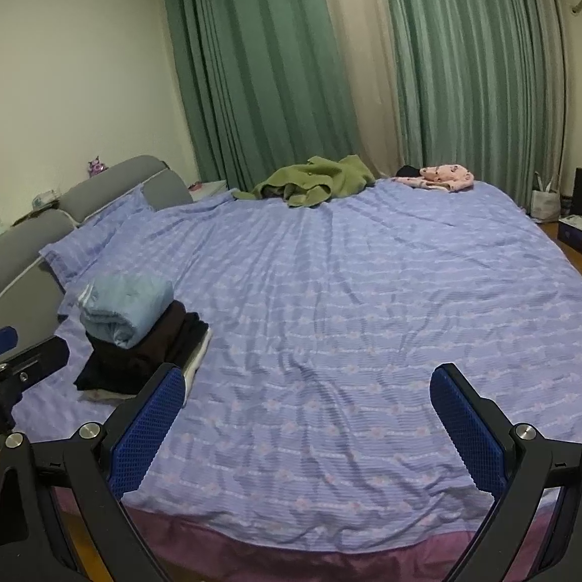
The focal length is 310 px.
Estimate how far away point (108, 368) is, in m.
0.64
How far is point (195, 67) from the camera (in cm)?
204.7
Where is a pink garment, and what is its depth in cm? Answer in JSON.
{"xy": [445, 178], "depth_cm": 151.6}
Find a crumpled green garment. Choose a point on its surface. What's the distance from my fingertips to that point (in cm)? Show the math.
Where the fingertips would meet: at (309, 358), depth ≈ 12.9 cm
Crumpled green garment: at (317, 178), depth ≈ 154.9 cm
Forward = object depth − fingertip depth = 154.9 − 12.9 = 142.0 cm
Right of the fingertips ≈ 5.3 cm
Down from the fingertips ≈ -52.2 cm
Straight-line distance = √(forward² + right² + down²) = √(142.0² + 5.3² + (-52.2)²) = 151.4 cm
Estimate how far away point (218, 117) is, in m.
2.29
